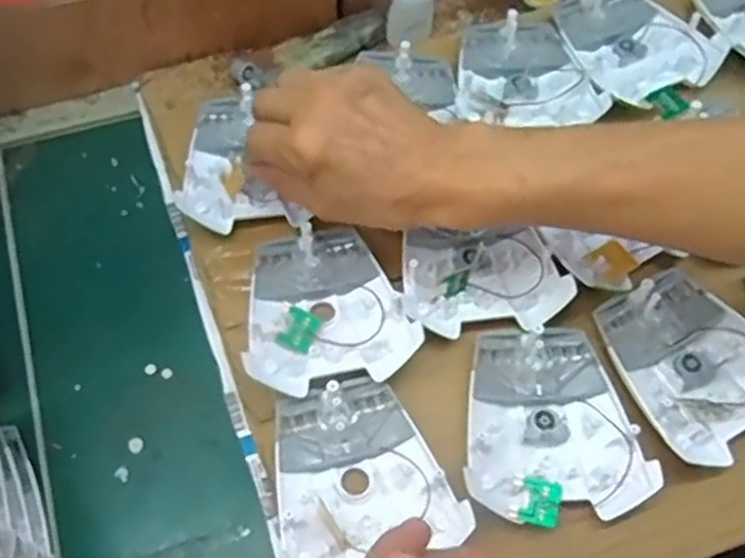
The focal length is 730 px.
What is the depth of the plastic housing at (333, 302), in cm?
44.0
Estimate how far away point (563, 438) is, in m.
0.40
